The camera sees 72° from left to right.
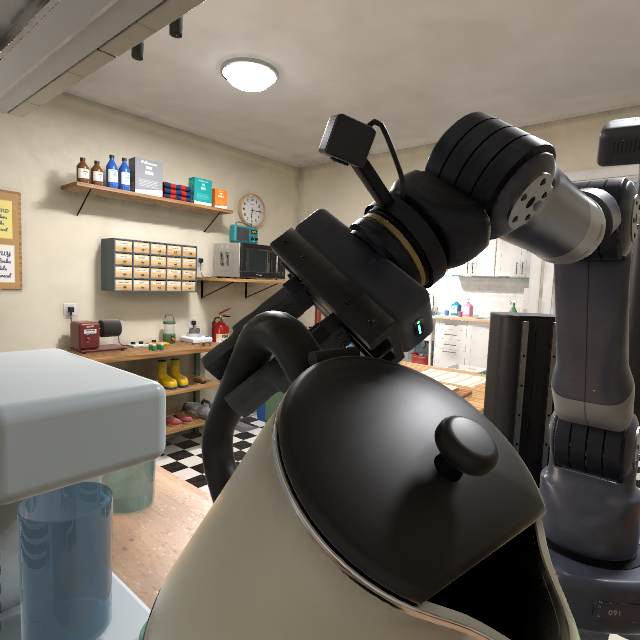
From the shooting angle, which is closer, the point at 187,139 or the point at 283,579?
the point at 283,579

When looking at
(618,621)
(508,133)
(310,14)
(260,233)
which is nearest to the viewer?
(508,133)

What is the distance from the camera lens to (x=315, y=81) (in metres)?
2.549

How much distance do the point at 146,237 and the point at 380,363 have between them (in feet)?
11.340

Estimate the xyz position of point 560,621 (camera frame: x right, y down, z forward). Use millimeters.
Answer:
(82, 103, 151)

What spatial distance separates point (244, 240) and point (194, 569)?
3648 mm

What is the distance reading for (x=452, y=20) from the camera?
1.913 meters

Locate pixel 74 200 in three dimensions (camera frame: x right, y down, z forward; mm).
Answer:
(-1631, -794, 2938)

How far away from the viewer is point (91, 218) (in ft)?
9.937

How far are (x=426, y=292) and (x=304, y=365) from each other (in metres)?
0.085

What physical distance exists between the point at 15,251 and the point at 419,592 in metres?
3.225

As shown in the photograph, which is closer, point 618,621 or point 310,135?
point 618,621

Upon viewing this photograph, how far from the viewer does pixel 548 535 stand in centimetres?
71.2

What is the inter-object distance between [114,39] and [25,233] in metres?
2.895

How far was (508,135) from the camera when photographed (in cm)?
28.1

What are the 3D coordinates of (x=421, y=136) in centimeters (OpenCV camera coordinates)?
(78.3, -141.6, 341.2)

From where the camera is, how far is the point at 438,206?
0.277 m

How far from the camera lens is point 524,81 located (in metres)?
2.445

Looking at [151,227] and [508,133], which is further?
[151,227]

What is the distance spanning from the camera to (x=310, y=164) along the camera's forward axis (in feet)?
14.296

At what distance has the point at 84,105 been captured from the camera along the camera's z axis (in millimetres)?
2934

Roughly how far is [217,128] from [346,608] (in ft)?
12.210

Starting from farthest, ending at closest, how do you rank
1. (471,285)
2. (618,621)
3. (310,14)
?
(471,285) → (310,14) → (618,621)
